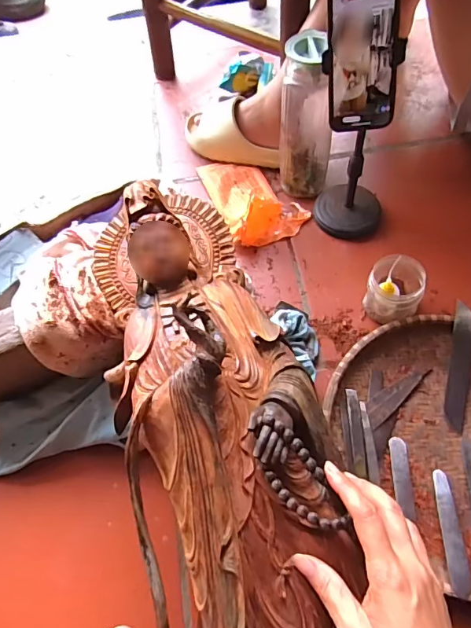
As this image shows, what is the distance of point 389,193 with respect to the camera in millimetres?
816

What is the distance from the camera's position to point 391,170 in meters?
0.851

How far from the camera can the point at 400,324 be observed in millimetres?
622

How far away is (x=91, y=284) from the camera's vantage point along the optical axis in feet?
1.767

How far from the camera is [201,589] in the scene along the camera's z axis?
13.31 inches

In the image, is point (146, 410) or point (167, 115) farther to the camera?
point (167, 115)

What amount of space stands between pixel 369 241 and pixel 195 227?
0.323 metres

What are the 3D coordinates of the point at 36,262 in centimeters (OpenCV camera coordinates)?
(-26.9, -7.0, 59.4)

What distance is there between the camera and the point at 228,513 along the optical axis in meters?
0.333

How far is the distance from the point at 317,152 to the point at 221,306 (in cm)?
45.0

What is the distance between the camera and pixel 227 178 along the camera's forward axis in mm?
810

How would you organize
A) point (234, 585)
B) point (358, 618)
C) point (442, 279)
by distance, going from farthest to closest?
point (442, 279), point (234, 585), point (358, 618)

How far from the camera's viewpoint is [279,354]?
1.445 feet

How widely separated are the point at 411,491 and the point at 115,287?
0.438 meters

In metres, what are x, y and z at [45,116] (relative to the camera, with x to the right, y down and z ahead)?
(-0.406, -0.423, 0.941)

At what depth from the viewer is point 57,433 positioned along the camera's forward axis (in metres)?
0.566

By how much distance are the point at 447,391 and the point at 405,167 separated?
467mm

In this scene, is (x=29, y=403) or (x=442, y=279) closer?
(x=29, y=403)

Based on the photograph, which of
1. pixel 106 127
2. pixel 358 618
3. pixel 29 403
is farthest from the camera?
pixel 106 127

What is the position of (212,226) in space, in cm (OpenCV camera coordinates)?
(-2.9, -11.1, 55.8)

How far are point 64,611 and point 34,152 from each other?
79.3 cm

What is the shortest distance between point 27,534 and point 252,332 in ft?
1.310

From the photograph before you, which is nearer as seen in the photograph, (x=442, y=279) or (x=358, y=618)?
(x=358, y=618)
